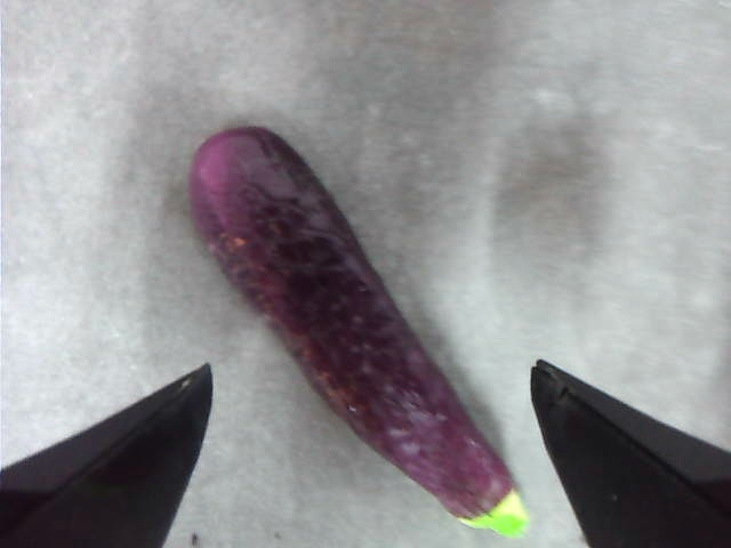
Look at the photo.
[request] longest dimension the eggplant
a) 12.5 inches
b) 6.2 inches
[reply] b
[request] How much distance separates the camera from the green cap?
a) 7.2 inches
b) 3.8 inches
c) 25.7 inches
d) 13.6 inches
[reply] a
[request] width of the eggplant?
a) 0.9 inches
b) 1.4 inches
[reply] b
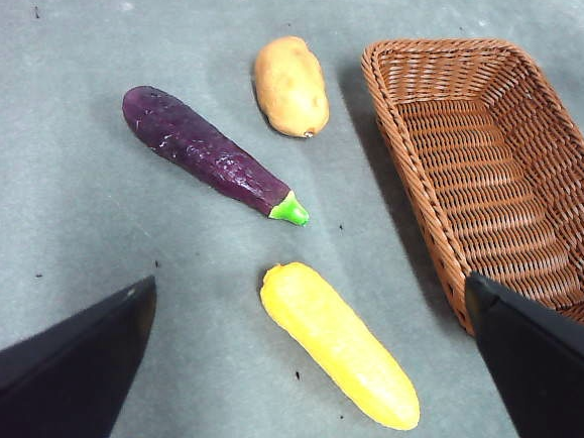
[request] longest dimension the tan potato at <289, 84>
a) 3.5 inches
b) 1.9 inches
[reply] a
[request] How much distance separates the camera from the basket?
a) 9.1 inches
b) 17.1 inches
c) 32.1 inches
d) 60.5 inches
[reply] b
[request] width of the tan potato at <289, 84>?
a) 2.3 inches
b) 3.4 inches
[reply] a
